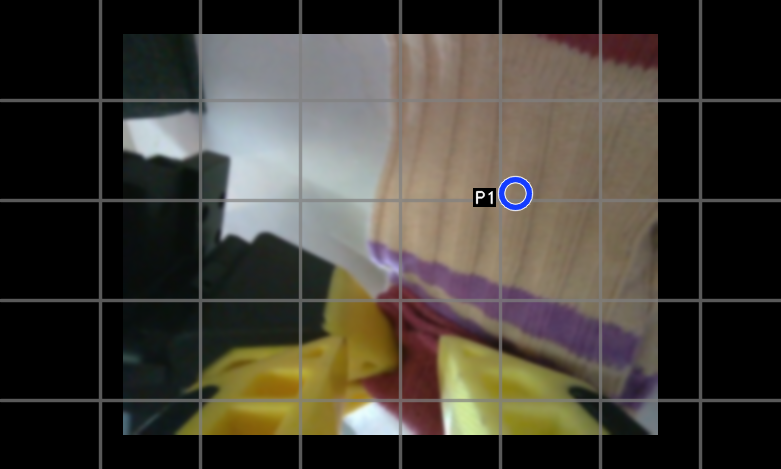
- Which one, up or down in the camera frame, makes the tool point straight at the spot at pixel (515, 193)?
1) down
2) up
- 2)
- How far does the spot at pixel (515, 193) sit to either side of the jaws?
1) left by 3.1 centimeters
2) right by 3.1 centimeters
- 2)
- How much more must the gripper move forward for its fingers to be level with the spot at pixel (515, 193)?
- 1.2 centimeters.
